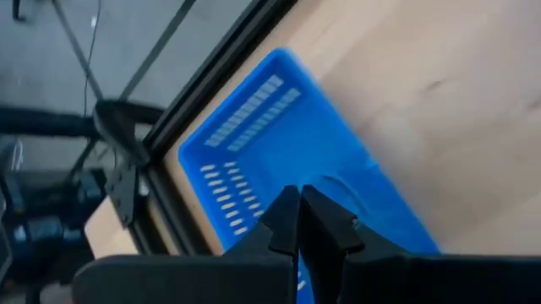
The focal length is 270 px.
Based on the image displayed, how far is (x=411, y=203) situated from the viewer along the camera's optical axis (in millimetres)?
183

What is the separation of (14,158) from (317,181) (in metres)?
3.718

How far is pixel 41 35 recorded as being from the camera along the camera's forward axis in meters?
2.387

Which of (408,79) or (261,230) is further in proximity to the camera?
(408,79)

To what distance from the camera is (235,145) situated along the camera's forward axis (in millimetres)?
232

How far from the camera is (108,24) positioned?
188.4cm

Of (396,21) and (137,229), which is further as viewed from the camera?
(137,229)

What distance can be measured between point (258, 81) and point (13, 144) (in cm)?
376.9

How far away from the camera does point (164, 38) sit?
1594mm

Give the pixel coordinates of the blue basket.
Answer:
(279, 127)

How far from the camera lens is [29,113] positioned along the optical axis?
4.234ft

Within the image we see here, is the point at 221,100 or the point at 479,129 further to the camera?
the point at 221,100

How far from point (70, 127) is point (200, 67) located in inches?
62.16

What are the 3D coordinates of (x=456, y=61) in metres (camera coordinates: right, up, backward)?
(0.116, 0.059, -0.170)

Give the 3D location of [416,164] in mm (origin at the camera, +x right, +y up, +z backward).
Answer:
(96, -6, -182)

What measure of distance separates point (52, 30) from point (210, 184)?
2.967 metres

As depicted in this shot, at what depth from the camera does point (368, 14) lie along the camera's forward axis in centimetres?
19.6

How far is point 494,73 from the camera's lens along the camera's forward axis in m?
0.161
